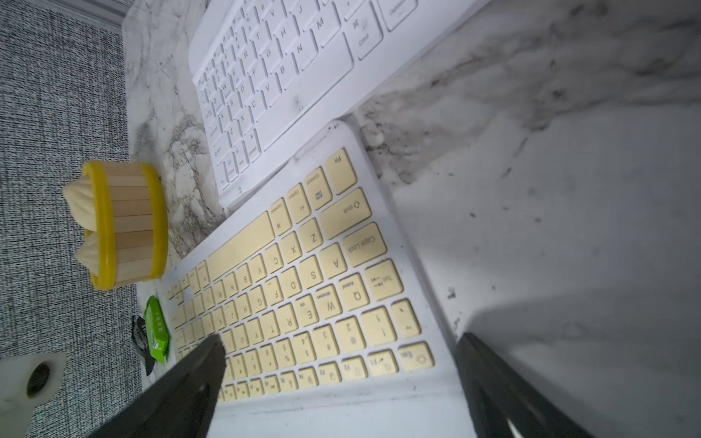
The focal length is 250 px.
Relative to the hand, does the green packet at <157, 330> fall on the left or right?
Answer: I'm going with left.
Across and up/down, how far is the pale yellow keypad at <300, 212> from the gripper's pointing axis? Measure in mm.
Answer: Move 24 mm left and 29 mm up.
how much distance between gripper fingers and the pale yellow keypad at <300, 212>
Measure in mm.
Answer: About 69 mm straight-line.
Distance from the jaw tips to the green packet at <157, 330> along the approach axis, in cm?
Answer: About 15.7 cm.
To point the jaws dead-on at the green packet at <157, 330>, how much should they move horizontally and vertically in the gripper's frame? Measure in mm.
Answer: Move 244 mm left and 181 mm down.
